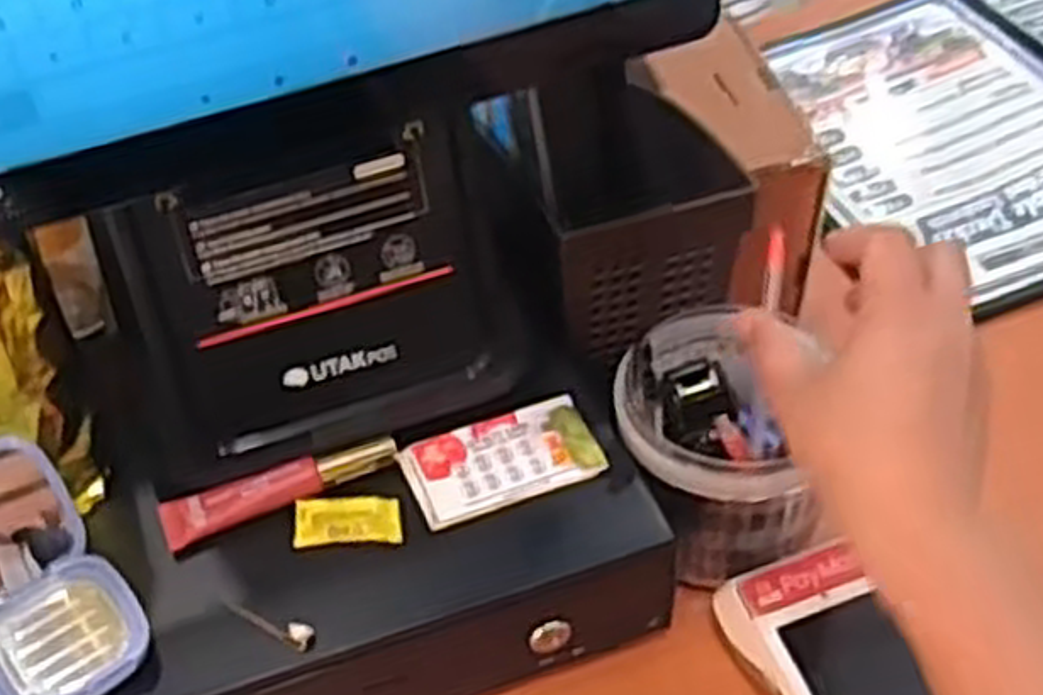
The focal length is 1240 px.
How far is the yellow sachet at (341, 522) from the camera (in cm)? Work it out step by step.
Edge pixels: (293, 524), (402, 520)
True size ~ 5.3 cm
Size in pixels = sqrt((402 - 293)**2 + (524 - 520)**2) = 109 px
Distance from the camera = focal length * true size / size in pixels = 1240 * 5.3 / 109 = 60.3 cm
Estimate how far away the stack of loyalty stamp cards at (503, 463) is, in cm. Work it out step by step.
Edge pixels: (412, 495), (591, 431)
True size ~ 9.4 cm
Size in pixels = sqrt((591 - 412)**2 + (495 - 431)**2) = 190 px
Distance from the camera = focal length * true size / size in pixels = 1240 * 9.4 / 190 = 61.3 cm
